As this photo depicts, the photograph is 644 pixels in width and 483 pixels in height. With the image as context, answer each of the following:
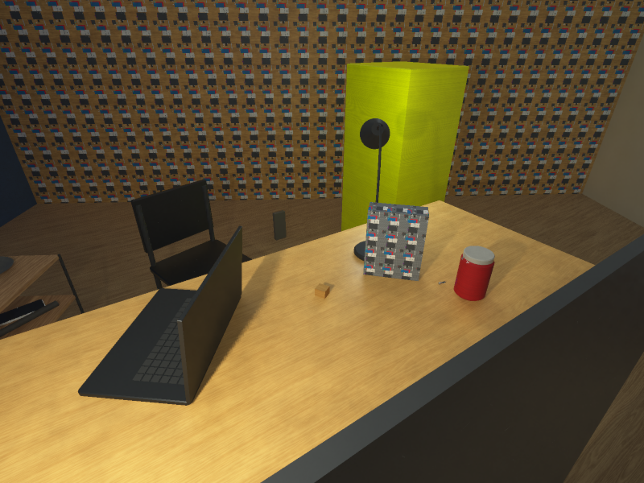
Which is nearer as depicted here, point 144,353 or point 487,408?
point 487,408

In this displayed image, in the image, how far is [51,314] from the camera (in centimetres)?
141.8

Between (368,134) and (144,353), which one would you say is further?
(368,134)

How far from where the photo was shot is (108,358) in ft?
2.533

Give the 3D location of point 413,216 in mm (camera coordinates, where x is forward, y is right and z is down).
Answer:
(950, 241, -65)

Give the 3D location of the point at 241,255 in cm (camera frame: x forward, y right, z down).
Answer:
(90.3, -20.3, 3.5)

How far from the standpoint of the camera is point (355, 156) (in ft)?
7.439

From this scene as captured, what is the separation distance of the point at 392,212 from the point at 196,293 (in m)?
0.545

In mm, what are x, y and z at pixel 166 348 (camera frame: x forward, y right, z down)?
(798, -345, 236)

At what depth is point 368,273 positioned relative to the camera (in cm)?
106.5

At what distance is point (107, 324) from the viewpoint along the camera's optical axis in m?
0.880

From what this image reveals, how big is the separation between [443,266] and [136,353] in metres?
0.858

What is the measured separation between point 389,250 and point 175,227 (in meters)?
1.429

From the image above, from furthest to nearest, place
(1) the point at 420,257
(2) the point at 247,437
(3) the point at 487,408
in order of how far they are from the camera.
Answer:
(1) the point at 420,257 > (2) the point at 247,437 > (3) the point at 487,408

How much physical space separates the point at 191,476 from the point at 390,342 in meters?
0.468

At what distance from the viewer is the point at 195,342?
65.7cm

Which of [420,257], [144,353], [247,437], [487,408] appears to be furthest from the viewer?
[420,257]

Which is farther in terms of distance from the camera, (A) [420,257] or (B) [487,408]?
(A) [420,257]

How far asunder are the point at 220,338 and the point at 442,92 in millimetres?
1725

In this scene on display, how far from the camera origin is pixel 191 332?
628 millimetres

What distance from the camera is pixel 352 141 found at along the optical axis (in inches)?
88.70

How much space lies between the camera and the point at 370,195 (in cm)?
224.4

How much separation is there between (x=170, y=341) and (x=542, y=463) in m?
0.911
